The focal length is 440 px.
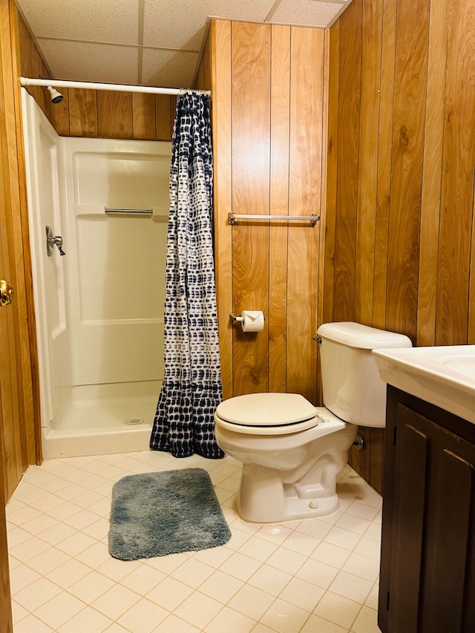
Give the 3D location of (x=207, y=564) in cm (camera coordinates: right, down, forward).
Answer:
(-10, 84, 150)

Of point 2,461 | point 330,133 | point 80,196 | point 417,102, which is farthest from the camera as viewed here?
point 80,196

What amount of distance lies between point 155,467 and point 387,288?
4.57 feet

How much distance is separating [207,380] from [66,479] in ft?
2.67

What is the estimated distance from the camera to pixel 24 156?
82.6 inches

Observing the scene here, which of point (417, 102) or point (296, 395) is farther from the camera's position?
point (296, 395)

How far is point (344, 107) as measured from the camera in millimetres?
2141

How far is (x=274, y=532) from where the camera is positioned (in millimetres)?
1696

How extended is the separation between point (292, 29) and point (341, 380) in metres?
1.74

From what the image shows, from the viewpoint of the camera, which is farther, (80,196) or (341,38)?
(80,196)

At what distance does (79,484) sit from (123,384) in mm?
1102

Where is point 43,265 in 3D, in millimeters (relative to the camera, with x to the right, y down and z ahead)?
(-1015, -268, 2318)

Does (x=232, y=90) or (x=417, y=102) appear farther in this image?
(x=232, y=90)

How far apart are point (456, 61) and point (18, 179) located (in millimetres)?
1853

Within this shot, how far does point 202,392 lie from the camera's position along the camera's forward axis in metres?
2.31

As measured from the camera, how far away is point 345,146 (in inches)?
84.3

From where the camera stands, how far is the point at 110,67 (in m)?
2.66

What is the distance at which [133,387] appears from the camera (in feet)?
10.2

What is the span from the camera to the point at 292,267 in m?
2.34

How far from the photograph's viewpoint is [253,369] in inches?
93.2

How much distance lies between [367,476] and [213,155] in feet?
5.63

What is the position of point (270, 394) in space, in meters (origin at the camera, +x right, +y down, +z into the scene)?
(0.15, 0.34, 1.95)

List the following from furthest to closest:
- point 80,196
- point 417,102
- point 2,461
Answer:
point 80,196 > point 417,102 > point 2,461
